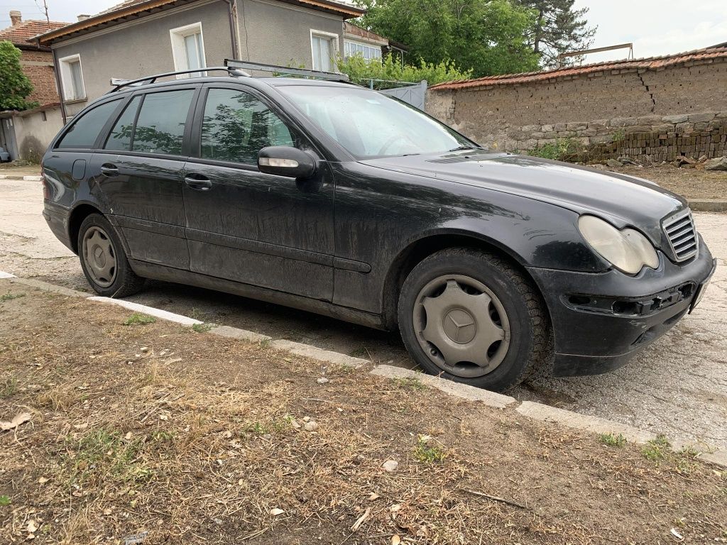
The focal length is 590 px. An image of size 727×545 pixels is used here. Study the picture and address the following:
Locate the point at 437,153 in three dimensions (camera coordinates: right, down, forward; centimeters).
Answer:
(48, -77, 378)

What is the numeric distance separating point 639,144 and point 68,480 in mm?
14124

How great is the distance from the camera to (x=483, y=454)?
86.7 inches

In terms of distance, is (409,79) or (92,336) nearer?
(92,336)

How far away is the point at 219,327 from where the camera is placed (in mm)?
3754

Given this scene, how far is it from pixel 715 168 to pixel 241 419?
1292 cm

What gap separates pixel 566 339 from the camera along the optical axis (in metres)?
2.74

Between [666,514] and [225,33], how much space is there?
57.6 feet

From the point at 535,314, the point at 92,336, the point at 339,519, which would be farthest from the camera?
the point at 92,336

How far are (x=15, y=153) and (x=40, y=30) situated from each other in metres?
11.0

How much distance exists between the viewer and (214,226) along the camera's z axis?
3.96 metres

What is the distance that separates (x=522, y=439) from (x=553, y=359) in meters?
0.63

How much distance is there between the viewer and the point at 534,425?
2.44 m

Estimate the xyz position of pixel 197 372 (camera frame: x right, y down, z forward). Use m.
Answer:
(-0.84, 0.51, 2.98)

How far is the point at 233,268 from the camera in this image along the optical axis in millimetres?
3949

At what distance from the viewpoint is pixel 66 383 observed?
2.83 meters

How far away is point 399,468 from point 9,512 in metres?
1.31

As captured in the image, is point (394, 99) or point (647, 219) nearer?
point (647, 219)

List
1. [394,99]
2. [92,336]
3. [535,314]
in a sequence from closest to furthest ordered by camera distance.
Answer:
1. [535,314]
2. [92,336]
3. [394,99]

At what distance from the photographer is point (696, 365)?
3424mm

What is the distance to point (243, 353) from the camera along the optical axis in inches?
129

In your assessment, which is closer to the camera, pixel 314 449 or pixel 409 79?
pixel 314 449

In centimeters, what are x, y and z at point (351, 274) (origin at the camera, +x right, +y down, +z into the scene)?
(-7, 1, 338)
